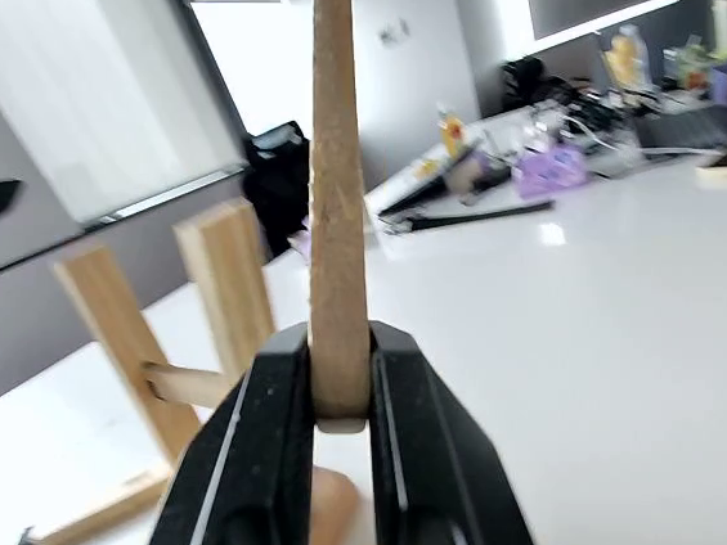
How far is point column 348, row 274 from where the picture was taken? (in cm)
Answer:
Approx. 8.6 centimetres.
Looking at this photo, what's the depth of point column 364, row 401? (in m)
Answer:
Approx. 0.077 metres.
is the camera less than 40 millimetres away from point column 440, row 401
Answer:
No.
